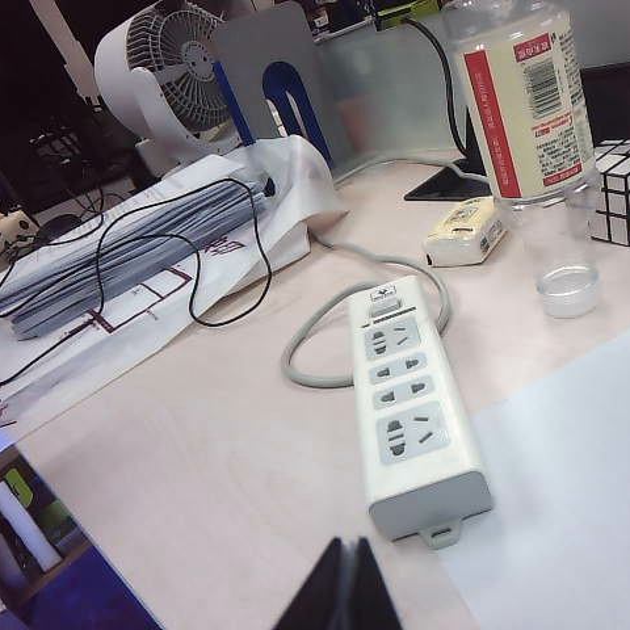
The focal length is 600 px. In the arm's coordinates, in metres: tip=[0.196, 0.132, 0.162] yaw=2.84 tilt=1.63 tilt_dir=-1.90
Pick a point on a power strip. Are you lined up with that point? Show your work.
Power strip: pixel (410, 408)
Where the gripper would land if it went straight down: below the picture
Gap right in the picture ≈ -0.027 m
Gap up in the picture ≈ 0.182 m
Picture right, in the arm's axes = (cos(yaw), sin(yaw)) = (cos(2.84), sin(2.84)) = (-0.955, 0.297)
Picture up, in the arm's axes = (-sin(yaw), cos(yaw)) = (-0.297, -0.955)
Move = gap right × picture right + gap up × picture up = -0.027 × (-0.955, 0.297) + 0.182 × (-0.297, -0.955) = (-0.028, -0.182) m
New position = tip + move = (0.196, 0.132) + (-0.028, -0.182) = (0.168, -0.050) m
Distance to move = √((-0.028)² + (-0.182)²) = 0.184 m
Lined up (within 0.02 m)? 0.184 ≥ 0.02, so no
